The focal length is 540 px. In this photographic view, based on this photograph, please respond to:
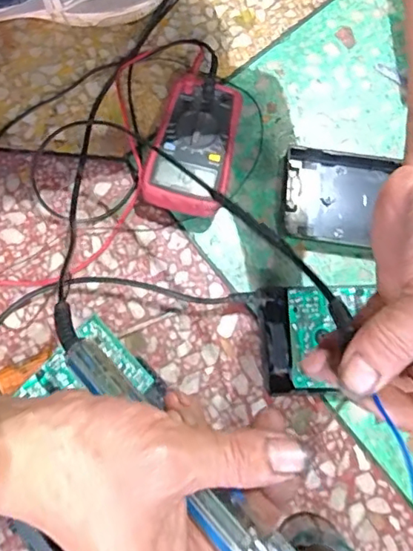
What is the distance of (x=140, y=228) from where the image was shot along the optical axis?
0.520m

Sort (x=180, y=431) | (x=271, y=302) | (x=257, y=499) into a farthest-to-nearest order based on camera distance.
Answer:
(x=271, y=302) > (x=257, y=499) > (x=180, y=431)

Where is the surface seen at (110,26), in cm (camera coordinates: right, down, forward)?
(-10.2, -26.8, 53.3)

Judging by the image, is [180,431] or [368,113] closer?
[180,431]

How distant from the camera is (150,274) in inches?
20.36

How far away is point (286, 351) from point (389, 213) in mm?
227

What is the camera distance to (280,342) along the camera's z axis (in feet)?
1.569

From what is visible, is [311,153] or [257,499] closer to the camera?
[257,499]

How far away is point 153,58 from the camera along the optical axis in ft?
1.756

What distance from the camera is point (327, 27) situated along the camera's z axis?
0.551 meters

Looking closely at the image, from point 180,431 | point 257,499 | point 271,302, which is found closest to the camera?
point 180,431

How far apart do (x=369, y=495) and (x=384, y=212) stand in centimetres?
31.7

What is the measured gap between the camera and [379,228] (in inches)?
11.15

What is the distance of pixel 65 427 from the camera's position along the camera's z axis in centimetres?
24.1

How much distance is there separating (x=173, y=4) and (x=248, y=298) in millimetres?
323

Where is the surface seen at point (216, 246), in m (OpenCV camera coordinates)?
(0.008, -0.032, 0.523)

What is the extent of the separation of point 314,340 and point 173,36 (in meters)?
0.332

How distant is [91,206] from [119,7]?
8.34 inches

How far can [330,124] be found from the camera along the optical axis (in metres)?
0.542

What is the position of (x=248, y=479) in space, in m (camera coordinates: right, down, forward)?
(0.016, 0.081, 0.258)

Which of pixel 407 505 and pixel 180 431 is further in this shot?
pixel 407 505

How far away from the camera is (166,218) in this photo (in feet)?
1.714
